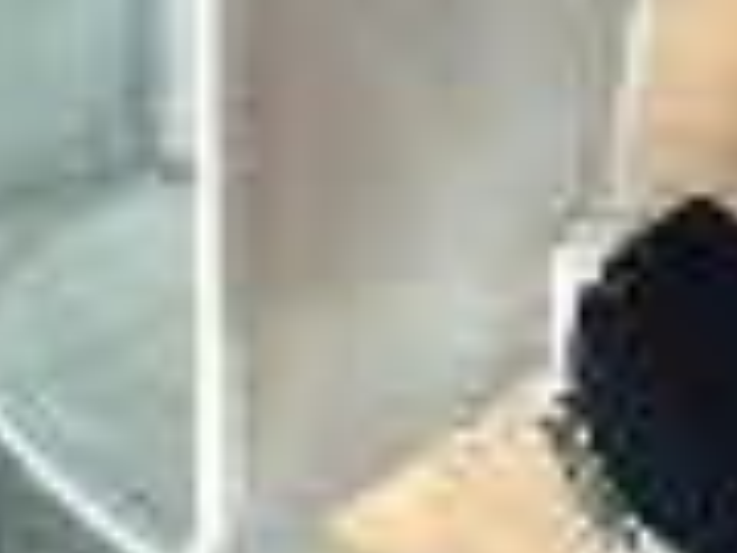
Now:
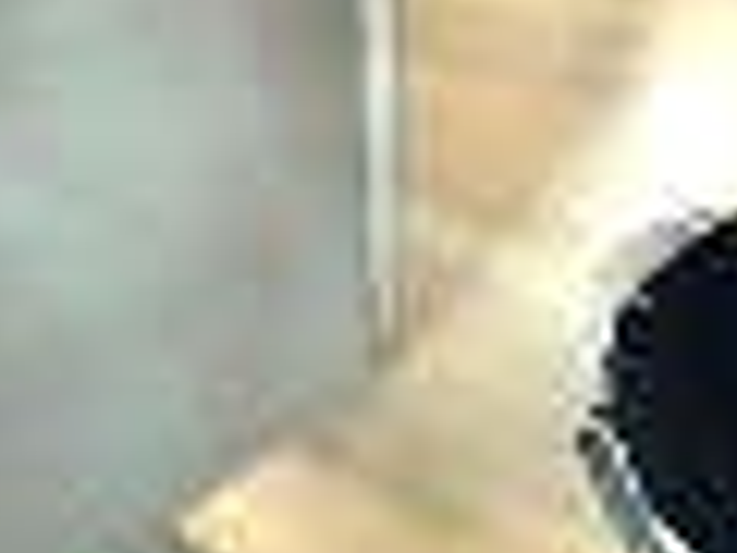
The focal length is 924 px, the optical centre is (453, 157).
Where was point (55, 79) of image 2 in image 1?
[478, 73]
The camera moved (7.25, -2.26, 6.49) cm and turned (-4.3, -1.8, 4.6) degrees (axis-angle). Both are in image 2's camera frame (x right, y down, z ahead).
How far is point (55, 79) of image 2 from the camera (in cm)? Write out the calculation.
Match in image 1: (478, 73)
Lens distortion: too large to triangulate
Estimated depth ≈ 13.8 cm
